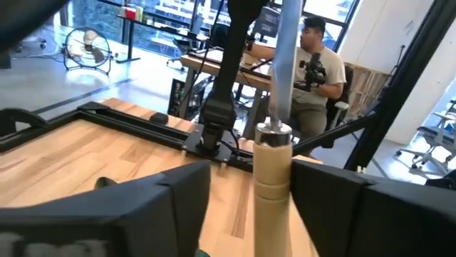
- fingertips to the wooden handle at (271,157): 18 millimeters.
